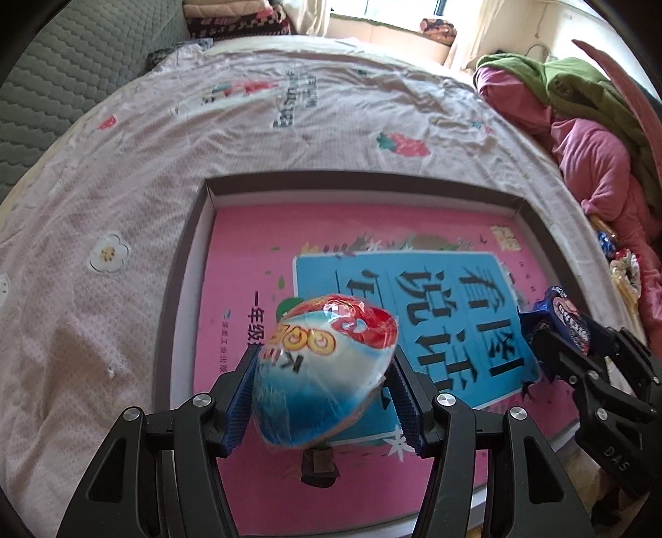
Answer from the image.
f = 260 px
[request] How far back from the lens is the egg-shaped snack @ (323, 368) (centimeters)? Roughly is fine.
[reply] 7 centimetres
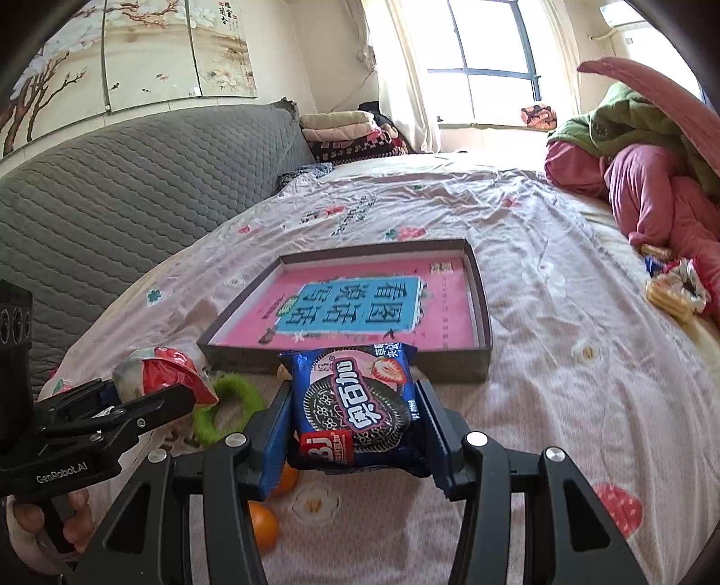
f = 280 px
[request] How far back from the lens is the shallow grey box @ (450, 371) (centimeters)? Roughly is fine.
[reply] 20 centimetres
